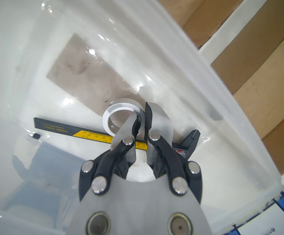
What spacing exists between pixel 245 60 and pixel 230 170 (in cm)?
25.8

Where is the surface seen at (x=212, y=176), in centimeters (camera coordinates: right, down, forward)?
(16.0, 14.2, 23.2)

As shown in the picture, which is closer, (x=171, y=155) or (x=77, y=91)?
(x=171, y=155)

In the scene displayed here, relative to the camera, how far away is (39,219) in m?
0.093

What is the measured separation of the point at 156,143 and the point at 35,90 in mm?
153

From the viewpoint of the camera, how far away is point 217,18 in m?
0.060

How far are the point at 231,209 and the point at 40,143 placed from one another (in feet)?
2.005

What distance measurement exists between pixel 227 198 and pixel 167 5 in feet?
1.585

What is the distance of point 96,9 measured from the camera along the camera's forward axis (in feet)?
0.306

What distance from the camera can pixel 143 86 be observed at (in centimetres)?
13.0

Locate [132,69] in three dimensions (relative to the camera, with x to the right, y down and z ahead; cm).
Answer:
(-1.0, -4.9, 12.0)

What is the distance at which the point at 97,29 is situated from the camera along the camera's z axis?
0.330ft

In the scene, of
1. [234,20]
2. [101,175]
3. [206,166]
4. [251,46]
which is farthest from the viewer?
[206,166]

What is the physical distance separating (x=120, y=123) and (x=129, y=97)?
0.040 meters

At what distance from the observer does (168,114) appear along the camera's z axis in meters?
0.150

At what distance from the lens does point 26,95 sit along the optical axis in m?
0.121

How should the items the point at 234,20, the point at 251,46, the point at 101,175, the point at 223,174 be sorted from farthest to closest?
the point at 223,174
the point at 234,20
the point at 251,46
the point at 101,175

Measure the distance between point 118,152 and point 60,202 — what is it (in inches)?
4.75

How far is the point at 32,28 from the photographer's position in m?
0.093

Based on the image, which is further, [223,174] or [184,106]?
[223,174]

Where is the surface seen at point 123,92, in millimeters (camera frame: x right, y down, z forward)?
(-22, -25, 131)

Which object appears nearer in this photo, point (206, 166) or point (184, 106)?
point (184, 106)

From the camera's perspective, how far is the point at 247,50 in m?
0.086
